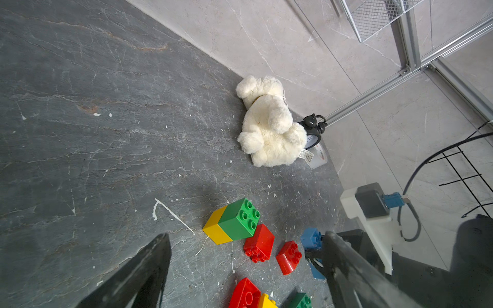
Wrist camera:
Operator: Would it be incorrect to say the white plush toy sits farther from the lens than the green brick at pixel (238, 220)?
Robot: No.
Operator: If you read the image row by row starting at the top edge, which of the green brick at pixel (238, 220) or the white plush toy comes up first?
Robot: The white plush toy.
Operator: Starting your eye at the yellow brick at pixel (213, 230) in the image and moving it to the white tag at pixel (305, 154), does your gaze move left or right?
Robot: Right.
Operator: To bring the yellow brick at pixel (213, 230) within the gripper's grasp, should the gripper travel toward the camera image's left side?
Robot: Yes.
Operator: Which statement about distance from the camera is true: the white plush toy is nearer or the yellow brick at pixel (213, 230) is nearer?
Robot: The yellow brick is nearer.
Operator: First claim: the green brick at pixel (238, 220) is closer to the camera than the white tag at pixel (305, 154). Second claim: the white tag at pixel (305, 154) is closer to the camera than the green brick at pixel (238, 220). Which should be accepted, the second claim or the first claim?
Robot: The first claim.
